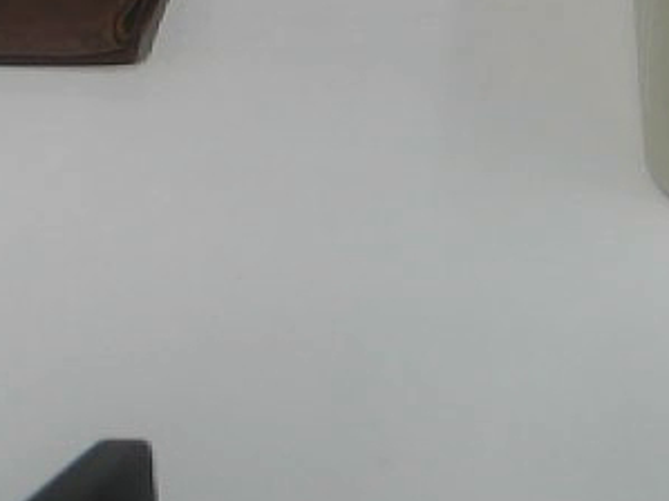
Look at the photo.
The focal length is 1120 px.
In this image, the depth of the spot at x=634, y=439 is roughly 38.4 cm.
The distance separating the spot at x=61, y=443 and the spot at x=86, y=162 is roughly 13.8 cm.
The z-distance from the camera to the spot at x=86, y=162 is 49.5 cm.
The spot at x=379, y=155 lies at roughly 48.0 cm from the camera.
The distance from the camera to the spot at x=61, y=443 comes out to 40.8 cm.
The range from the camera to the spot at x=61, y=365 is 42.8 cm.
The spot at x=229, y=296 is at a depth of 44.1 cm.
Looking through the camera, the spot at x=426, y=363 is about 41.3 cm away.
